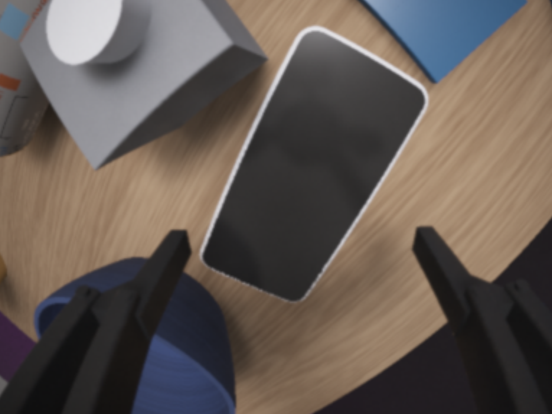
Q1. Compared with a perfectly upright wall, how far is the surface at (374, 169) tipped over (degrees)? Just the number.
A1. 90

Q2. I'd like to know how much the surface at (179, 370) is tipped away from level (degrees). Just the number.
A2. 70

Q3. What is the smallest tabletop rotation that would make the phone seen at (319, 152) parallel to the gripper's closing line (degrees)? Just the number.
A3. 62

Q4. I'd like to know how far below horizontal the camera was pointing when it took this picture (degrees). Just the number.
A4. 65

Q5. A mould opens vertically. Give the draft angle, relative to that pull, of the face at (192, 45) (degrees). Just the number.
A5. 90

